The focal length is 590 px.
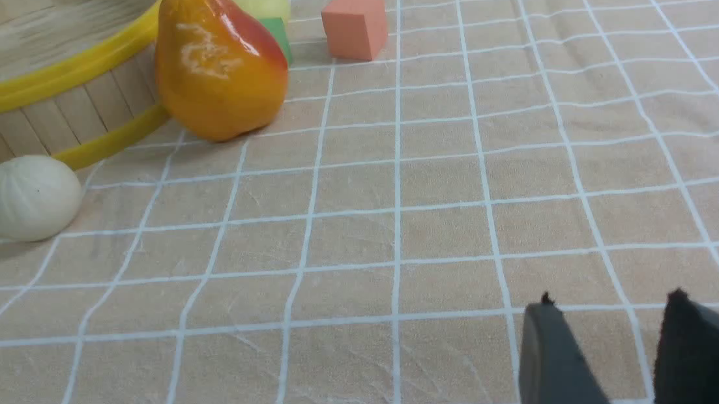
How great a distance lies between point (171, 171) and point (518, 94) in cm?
22.9

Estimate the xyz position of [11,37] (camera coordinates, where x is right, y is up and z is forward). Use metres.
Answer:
(-0.283, 0.134, 0.493)

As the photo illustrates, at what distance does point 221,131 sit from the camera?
14.92 inches

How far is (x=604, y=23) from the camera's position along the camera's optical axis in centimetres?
43.0

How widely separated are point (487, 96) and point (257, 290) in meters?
0.199

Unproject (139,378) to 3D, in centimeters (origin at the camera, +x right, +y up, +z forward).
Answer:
(-9.9, -8.0, 27.0)

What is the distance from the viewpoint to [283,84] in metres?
0.383

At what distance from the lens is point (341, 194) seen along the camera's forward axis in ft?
1.111

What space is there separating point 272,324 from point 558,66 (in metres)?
0.261

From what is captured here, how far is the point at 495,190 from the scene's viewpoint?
323 millimetres

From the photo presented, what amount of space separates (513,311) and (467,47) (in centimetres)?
23.7

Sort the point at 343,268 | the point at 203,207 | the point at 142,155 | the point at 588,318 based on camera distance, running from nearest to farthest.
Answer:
the point at 588,318 → the point at 343,268 → the point at 203,207 → the point at 142,155

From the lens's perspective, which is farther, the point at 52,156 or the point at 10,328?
the point at 52,156

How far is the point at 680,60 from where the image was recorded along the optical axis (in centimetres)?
38.4

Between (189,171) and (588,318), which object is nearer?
(588,318)

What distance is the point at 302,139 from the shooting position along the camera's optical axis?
15.08 inches

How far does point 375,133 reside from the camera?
0.376 m

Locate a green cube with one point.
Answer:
(277,34)
